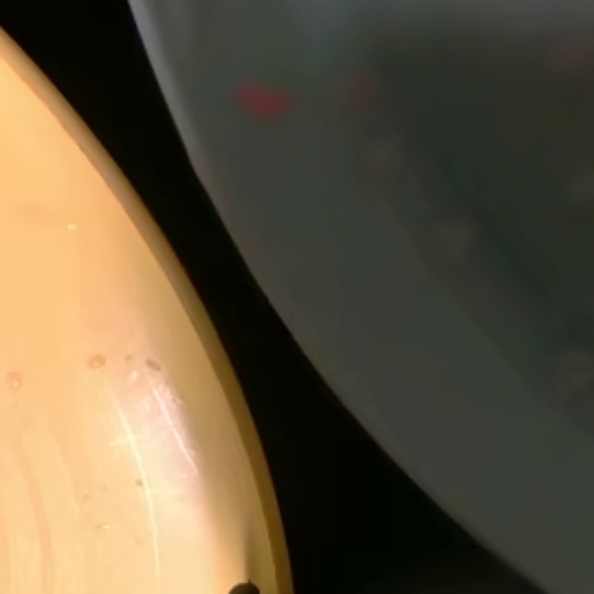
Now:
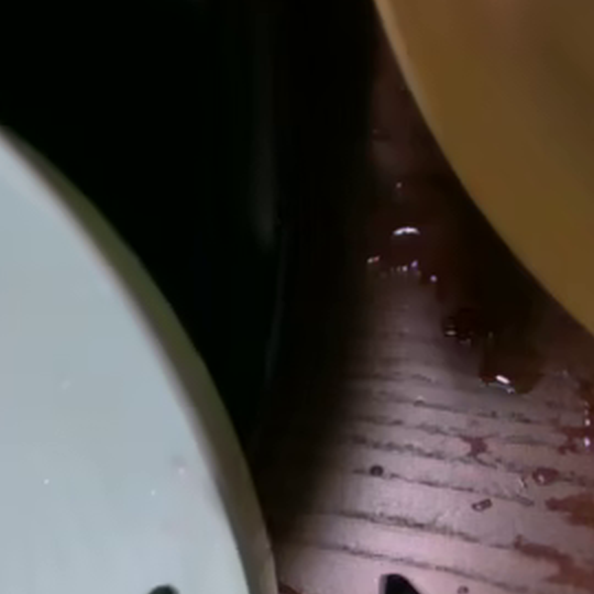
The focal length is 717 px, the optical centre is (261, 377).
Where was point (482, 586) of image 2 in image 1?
out of view
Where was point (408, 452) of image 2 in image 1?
out of view
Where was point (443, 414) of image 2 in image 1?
out of view
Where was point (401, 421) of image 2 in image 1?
out of view
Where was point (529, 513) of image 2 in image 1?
out of view
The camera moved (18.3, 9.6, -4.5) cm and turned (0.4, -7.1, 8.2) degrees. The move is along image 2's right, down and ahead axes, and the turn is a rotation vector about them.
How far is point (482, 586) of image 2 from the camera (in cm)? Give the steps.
Match in image 1: out of view, so can't triangulate
Depth by eye ~ 13.2 cm
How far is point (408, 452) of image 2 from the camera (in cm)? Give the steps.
Match in image 1: out of view, so can't triangulate
Depth by eye ~ 12.6 cm
